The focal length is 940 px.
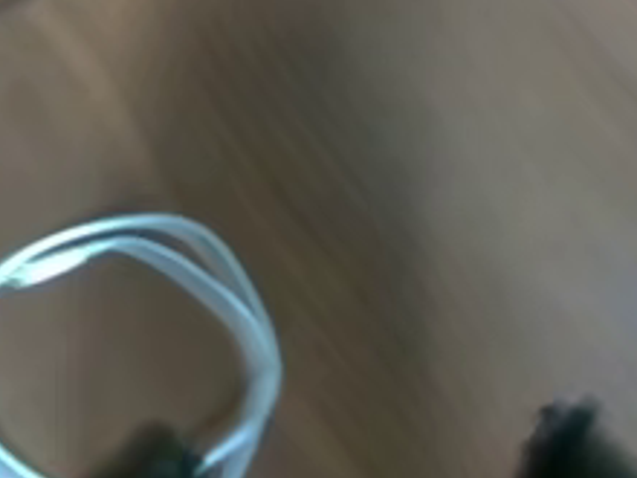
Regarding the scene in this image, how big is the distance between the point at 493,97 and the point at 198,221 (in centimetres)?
14.5

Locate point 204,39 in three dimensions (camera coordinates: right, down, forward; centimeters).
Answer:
(-4.2, -7.5, 34.8)

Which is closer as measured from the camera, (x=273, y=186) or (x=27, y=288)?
(x=27, y=288)

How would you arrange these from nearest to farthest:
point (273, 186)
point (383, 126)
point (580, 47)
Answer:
point (273, 186)
point (383, 126)
point (580, 47)

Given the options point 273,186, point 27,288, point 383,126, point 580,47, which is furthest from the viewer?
point 580,47

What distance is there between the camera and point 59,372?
0.987 ft

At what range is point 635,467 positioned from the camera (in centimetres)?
37.9

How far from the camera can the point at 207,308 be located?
32.4 centimetres

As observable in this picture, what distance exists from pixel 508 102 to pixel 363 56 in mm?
70

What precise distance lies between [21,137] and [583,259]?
0.748ft

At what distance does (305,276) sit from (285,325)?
1.9 cm

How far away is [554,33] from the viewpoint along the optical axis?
42.0 cm

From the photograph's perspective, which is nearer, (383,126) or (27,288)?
(27,288)

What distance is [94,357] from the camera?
1.005 ft

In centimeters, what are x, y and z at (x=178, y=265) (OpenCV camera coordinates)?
(-4.7, 0.8, 32.4)

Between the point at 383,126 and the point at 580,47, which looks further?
the point at 580,47

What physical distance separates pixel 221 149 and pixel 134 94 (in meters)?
0.036

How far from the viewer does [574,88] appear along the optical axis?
416mm

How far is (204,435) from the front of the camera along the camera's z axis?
12.38 inches

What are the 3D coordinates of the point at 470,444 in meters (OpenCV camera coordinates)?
(0.056, 0.075, 0.352)

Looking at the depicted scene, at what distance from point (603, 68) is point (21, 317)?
0.910ft

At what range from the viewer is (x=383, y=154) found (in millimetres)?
367

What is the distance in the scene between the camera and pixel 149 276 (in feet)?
1.045
